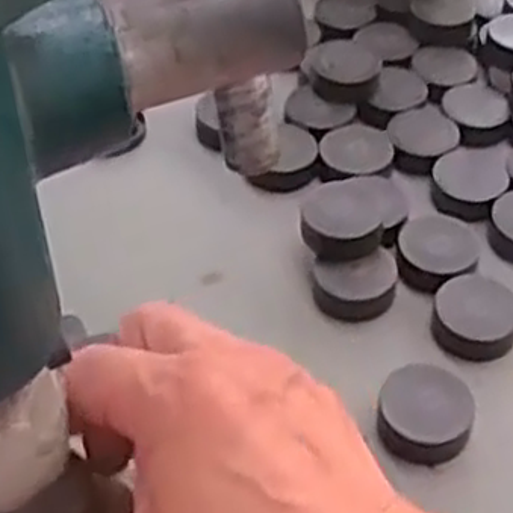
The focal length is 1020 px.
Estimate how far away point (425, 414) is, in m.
0.348
